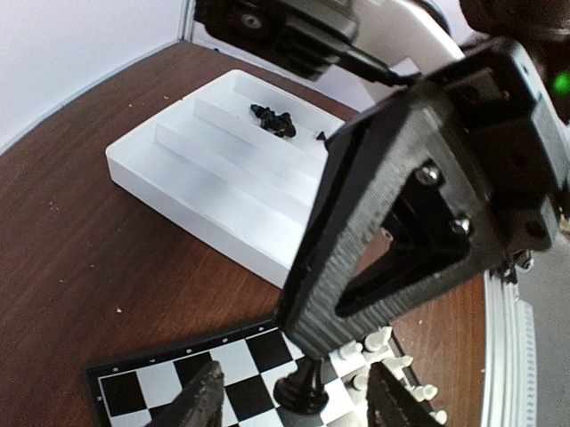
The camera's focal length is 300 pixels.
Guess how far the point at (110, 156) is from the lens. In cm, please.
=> 27.8 centimeters
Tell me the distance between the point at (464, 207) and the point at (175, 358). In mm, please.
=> 224 millimeters
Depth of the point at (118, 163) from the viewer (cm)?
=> 27.1 centimeters
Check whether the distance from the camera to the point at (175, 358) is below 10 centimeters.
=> Nope
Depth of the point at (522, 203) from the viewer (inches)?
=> 3.0 inches
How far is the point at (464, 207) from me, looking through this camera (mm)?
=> 82 millimeters
